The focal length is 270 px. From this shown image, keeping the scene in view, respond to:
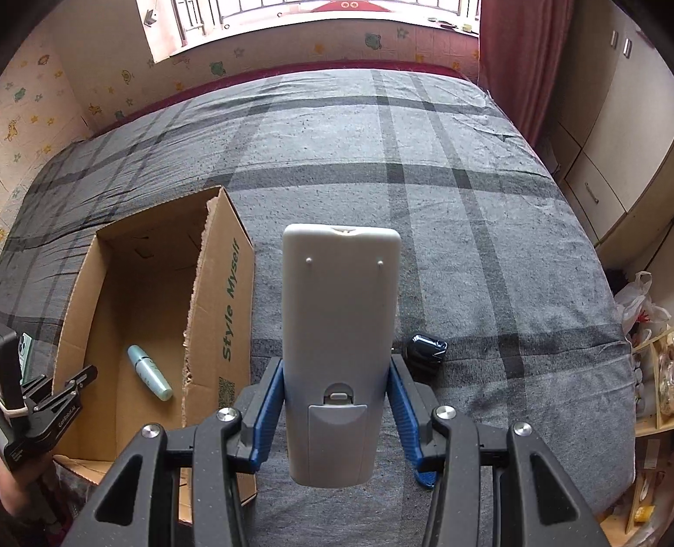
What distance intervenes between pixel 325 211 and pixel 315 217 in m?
0.02

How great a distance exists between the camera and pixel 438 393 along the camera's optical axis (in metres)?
0.23

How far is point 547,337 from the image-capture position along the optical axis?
0.25m

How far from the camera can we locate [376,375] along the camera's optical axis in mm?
97

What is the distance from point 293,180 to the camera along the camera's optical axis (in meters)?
0.41

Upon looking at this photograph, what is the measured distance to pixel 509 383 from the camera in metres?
0.23

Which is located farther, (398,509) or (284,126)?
(284,126)

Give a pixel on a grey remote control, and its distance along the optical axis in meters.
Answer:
(338, 339), 0.090 meters

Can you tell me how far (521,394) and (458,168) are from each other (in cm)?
37.0

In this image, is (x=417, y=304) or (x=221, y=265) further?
(x=417, y=304)

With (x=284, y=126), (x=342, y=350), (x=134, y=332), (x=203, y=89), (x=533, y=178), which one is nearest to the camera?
(x=342, y=350)

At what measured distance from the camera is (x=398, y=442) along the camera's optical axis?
21.4 cm

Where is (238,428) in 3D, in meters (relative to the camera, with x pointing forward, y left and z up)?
(0.070, 0.031, -0.048)

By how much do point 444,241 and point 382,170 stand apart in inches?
6.45

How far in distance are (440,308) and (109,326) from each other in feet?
1.39

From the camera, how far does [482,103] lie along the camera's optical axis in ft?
1.79

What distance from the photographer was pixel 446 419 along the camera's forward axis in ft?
0.22

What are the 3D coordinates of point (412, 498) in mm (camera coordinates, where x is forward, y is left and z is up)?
(178, -73, -211)
